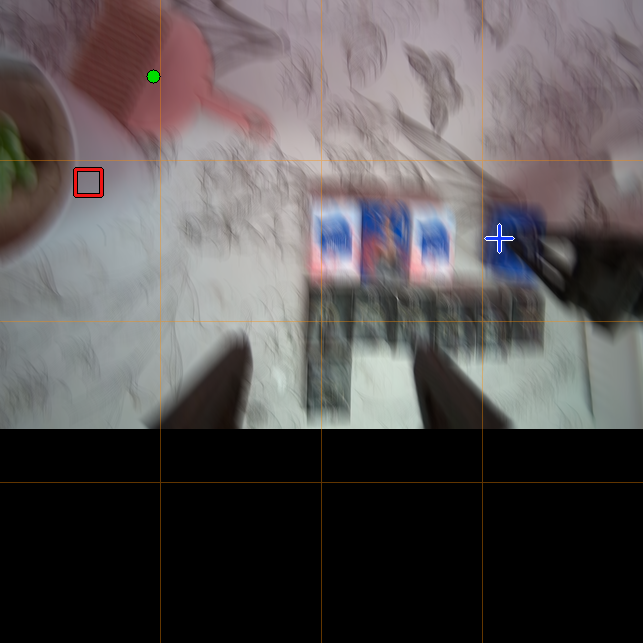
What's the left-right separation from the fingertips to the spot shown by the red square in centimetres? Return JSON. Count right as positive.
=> {"right_cm": -15.6}
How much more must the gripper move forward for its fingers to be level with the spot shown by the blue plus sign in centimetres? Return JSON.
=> {"value_cm": 17.1}
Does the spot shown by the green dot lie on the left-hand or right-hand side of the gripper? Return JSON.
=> {"value": "left"}
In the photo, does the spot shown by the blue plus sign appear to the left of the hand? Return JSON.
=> {"value": false}
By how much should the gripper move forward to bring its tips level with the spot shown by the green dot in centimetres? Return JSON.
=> {"value_cm": 21.8}
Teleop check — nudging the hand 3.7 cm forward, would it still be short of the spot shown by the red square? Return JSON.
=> {"value": true}
